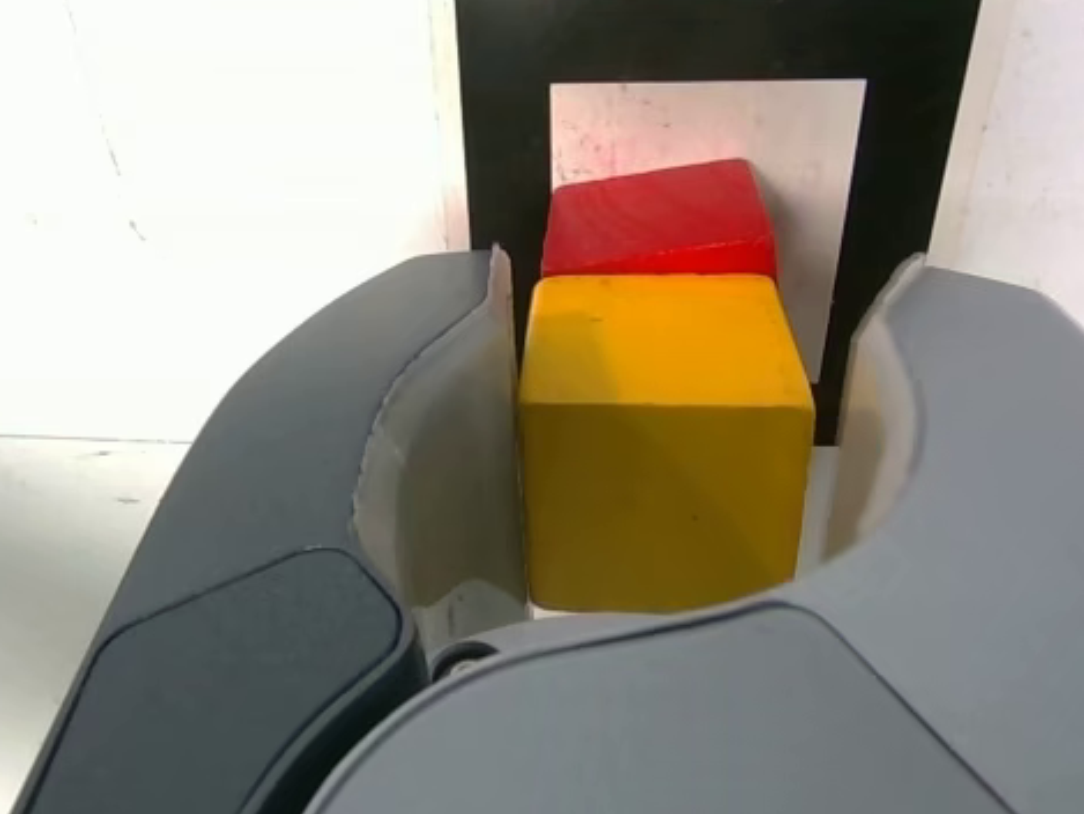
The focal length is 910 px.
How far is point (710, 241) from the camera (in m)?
0.153
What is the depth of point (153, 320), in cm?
21.9
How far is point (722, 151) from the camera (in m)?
0.184
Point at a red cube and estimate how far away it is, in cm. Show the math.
Position in the image: (657, 220)
Endpoints: (549, 216), (771, 218)
Apparent span = sqrt((771 - 549)^2 + (218 - 216)^2) = 222 px
Real span ≈ 4.1 cm
Depth = focal length * real span / apparent span = 910 * 4.1 / 222 = 16.8 cm
